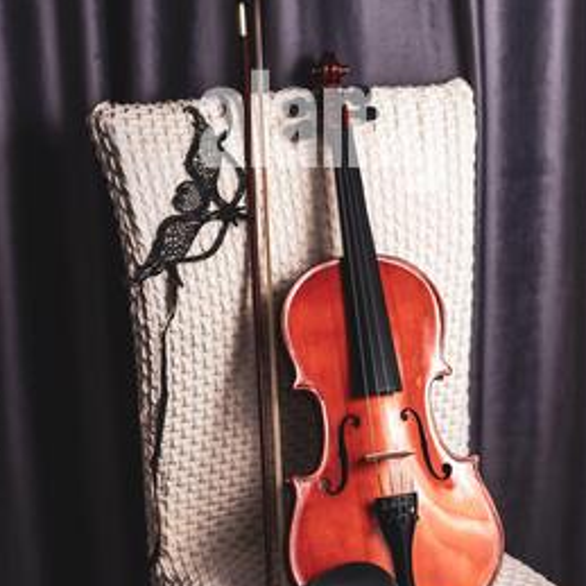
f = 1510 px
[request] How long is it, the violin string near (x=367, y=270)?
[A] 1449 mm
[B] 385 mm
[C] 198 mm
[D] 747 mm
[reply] B
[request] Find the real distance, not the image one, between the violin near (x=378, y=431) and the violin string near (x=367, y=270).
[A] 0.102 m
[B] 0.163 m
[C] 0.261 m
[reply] B
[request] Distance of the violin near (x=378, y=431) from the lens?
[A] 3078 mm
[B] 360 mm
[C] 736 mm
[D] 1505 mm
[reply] D
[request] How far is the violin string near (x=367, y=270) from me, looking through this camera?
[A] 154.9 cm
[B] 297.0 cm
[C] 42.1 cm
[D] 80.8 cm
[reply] A
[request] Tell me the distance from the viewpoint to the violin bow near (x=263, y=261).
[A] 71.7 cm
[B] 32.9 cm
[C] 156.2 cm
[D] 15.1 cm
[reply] C
